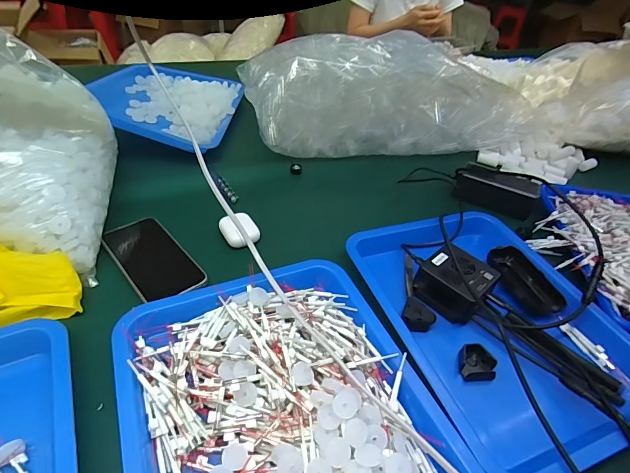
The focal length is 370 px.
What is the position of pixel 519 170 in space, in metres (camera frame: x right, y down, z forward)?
(0.417, -0.135, 0.756)

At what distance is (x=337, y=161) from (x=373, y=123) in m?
0.100

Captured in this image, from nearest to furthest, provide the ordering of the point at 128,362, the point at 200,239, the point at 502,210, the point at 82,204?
1. the point at 128,362
2. the point at 82,204
3. the point at 200,239
4. the point at 502,210

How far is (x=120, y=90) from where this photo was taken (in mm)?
787

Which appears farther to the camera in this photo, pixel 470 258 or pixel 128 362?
pixel 470 258

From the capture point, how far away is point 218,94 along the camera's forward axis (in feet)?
2.745

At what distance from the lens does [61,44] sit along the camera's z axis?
6.791 feet

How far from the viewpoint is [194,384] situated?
0.352 meters

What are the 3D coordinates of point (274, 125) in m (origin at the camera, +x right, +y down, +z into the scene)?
(-0.072, -0.197, 0.662)

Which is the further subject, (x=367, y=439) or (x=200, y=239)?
(x=200, y=239)

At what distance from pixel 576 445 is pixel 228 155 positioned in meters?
0.633

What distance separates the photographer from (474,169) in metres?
0.663

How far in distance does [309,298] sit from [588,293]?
321mm

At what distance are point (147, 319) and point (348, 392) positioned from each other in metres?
0.220

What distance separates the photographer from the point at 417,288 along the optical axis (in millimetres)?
478

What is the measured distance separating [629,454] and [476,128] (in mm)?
599

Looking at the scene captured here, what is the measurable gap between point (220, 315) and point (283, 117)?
0.403 m

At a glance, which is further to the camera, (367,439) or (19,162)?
(19,162)

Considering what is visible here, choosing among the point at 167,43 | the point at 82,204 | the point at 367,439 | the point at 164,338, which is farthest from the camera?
the point at 167,43

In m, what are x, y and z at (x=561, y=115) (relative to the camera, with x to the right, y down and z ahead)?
(0.558, -0.275, 0.840)

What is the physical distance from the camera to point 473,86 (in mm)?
781

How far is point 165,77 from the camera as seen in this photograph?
2.885 feet

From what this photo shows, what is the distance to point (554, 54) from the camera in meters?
1.012
